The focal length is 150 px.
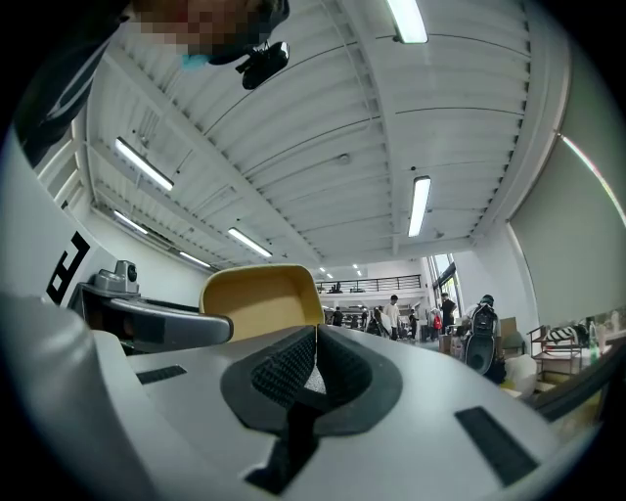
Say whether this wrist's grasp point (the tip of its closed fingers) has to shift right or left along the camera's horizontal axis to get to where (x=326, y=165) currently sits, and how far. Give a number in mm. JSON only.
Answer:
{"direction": "right", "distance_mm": 152}

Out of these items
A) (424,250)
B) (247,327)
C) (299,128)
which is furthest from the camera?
(424,250)

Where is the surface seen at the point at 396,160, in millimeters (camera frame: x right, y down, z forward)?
(1005, -1114, 1531)

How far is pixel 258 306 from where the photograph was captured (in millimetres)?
188

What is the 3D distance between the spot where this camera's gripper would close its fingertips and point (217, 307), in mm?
115

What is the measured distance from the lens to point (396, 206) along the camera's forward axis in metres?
2.208

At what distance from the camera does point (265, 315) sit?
0.192 metres

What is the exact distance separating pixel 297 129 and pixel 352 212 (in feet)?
5.394

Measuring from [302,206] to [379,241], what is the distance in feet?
6.448

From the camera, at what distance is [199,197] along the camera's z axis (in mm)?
2434

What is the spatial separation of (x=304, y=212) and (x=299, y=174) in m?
0.830

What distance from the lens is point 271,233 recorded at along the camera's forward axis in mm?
3429

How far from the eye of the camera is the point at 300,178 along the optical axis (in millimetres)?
2058

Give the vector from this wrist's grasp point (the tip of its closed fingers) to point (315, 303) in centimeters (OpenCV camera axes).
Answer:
(0.7, 3.3, 12.5)

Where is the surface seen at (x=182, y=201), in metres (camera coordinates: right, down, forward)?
(-2.942, -1.099, 2.517)

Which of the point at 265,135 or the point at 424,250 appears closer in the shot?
the point at 265,135

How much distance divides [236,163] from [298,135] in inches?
40.82

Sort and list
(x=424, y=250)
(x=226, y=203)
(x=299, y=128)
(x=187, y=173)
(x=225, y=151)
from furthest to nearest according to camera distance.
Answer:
(x=424, y=250), (x=226, y=203), (x=187, y=173), (x=225, y=151), (x=299, y=128)

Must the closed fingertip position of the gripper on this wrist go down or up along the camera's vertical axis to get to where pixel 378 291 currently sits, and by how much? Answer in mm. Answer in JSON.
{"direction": "down", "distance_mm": 1134}

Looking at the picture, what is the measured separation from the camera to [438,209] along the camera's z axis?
2.205m

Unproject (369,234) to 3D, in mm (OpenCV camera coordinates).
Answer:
(1182, -360, 3130)

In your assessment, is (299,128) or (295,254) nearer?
(299,128)

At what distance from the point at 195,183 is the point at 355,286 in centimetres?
458.0

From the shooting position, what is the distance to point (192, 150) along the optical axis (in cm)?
155.4

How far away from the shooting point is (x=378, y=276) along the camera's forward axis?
13.416 feet

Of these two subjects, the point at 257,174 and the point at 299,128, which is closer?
the point at 299,128

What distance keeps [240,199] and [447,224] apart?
4207mm
